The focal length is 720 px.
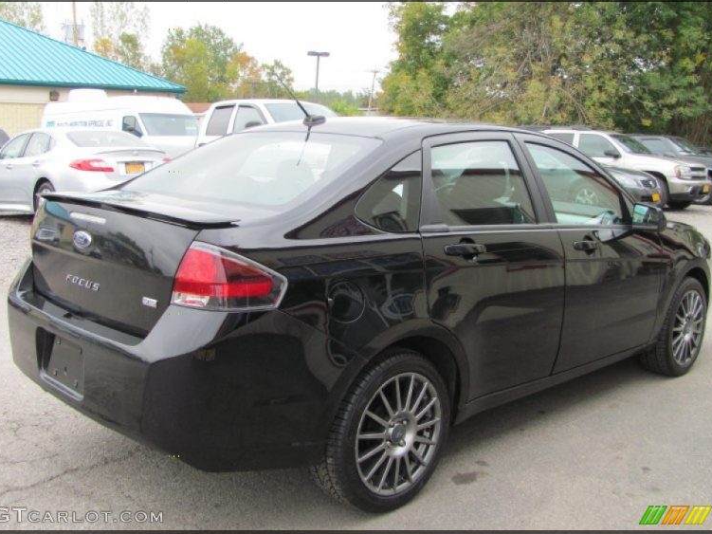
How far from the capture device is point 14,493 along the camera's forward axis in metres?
3.26

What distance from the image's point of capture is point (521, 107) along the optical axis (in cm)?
2509

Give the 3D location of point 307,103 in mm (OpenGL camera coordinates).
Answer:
(-801, 2702, -11904)

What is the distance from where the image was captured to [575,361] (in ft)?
13.9

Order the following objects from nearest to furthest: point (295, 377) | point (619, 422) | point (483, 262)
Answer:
1. point (295, 377)
2. point (483, 262)
3. point (619, 422)

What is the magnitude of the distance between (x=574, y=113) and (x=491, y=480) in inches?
939

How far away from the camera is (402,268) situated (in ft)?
10.5

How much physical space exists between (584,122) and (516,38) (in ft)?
13.1

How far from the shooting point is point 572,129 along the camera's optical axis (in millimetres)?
17429

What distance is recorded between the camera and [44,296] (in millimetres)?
3433

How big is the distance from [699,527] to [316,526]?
1.74 metres

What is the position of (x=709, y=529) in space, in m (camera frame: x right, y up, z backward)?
(1.60, -1.19, -3.25)

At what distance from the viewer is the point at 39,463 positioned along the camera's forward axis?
3.55 metres

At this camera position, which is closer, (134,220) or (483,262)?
(134,220)

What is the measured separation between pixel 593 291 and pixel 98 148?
8.68m

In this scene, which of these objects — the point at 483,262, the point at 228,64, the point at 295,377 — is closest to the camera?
the point at 295,377

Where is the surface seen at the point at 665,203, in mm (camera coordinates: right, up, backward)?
(7307, 1502, -16957)

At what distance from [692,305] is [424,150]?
9.28 feet

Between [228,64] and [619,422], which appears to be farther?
[228,64]

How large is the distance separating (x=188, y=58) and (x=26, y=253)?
69.0m

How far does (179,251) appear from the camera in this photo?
111 inches

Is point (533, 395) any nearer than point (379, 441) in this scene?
No

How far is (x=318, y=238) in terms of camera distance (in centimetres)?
298
